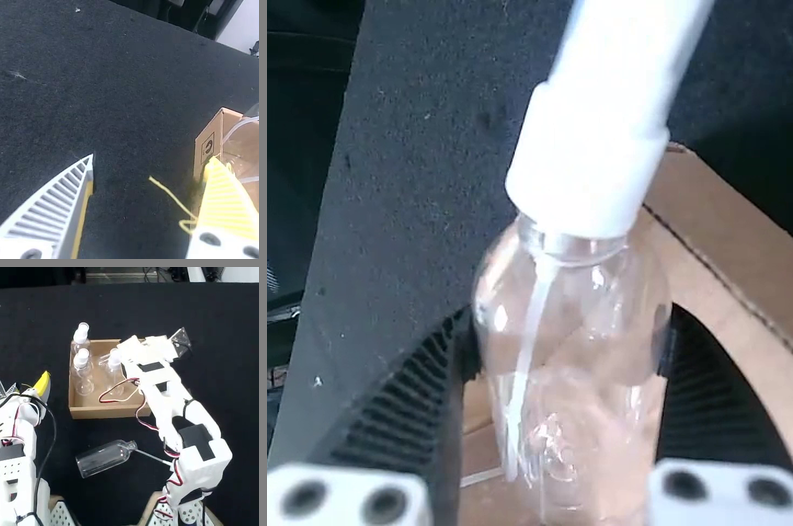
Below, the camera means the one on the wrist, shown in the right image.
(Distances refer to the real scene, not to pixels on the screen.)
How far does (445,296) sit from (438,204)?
0.150 ft

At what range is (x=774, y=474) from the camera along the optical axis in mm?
78

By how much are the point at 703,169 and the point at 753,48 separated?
3.2cm

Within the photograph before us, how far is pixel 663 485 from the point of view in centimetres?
7.8

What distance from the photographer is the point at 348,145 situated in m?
0.295

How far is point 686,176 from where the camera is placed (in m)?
0.124

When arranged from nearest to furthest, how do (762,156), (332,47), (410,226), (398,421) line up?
(398,421), (762,156), (410,226), (332,47)

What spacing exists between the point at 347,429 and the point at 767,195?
0.363ft

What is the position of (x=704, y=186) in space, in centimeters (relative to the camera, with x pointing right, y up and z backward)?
(4.3, 1.9, -12.2)

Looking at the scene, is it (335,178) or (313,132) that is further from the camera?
(313,132)

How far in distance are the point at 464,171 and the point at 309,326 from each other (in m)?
0.266

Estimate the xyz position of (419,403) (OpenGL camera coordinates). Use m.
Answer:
(-0.022, -0.027, -0.098)

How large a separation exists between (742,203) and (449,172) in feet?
0.458

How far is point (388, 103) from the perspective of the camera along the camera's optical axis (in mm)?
252

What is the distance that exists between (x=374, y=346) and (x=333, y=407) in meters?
0.121

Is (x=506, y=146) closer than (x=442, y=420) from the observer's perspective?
No

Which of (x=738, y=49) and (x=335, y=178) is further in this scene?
(x=335, y=178)

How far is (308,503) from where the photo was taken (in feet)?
0.252

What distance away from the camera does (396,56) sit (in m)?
0.240

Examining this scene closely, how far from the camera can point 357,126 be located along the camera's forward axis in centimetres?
28.2

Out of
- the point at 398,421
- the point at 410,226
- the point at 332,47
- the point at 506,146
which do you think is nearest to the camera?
the point at 398,421

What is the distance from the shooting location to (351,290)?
0.335 m

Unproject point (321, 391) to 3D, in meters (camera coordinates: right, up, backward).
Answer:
(-0.174, -0.108, -0.427)
